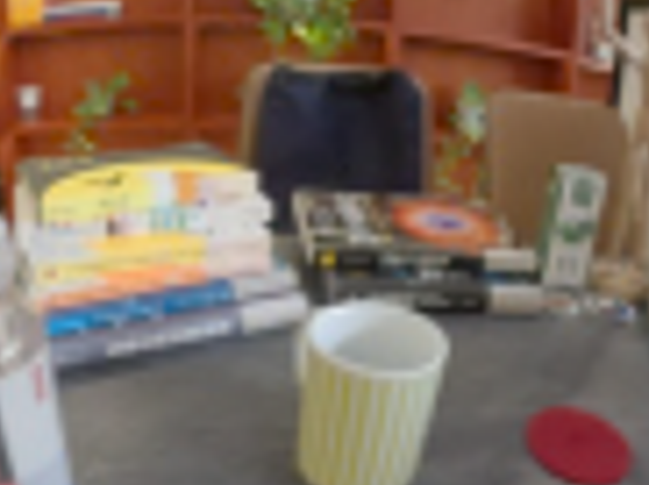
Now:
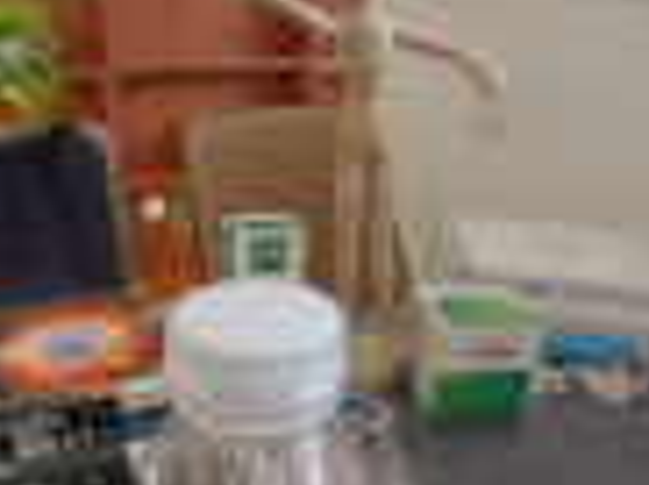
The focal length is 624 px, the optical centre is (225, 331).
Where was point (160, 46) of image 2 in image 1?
[441, 15]
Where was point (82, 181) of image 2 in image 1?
[404, 121]
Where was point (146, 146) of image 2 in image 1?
hidden
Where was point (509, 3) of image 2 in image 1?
out of view
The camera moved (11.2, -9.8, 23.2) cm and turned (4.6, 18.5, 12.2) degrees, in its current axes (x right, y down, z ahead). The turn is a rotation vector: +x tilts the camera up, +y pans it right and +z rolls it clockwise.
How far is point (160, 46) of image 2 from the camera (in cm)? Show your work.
Match in image 1: (441, 15)
Lens distortion: too large to triangulate
Depth by eye: about 225.5 cm
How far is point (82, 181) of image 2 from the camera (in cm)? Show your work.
Match in image 1: (404, 121)
Lens distortion: too large to triangulate
Depth by eye: about 92.2 cm
